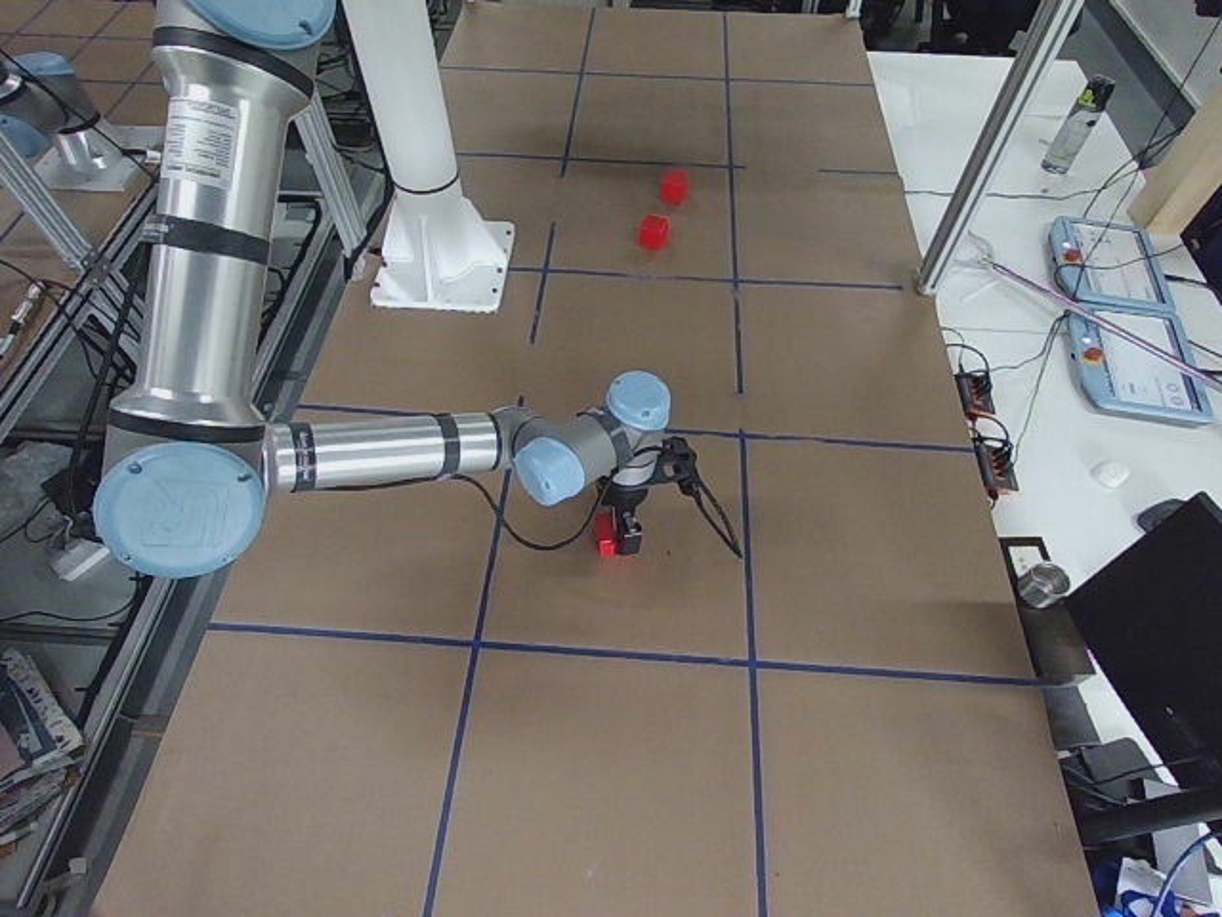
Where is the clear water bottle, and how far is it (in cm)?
(1075, 130), 178.4 cm
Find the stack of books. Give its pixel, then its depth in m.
(41, 751), 1.521 m
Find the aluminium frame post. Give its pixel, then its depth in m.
(1049, 31), 1.020 m
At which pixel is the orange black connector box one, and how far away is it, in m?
(974, 386), 1.387 m
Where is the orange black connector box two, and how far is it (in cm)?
(993, 453), 129.7 cm
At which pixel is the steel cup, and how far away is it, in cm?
(1043, 585), 108.5 cm
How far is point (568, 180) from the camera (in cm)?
166.0
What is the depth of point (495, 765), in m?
0.93
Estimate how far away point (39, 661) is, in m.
1.69
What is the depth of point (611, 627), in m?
1.04
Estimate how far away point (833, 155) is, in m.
1.72
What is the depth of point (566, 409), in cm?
127.1
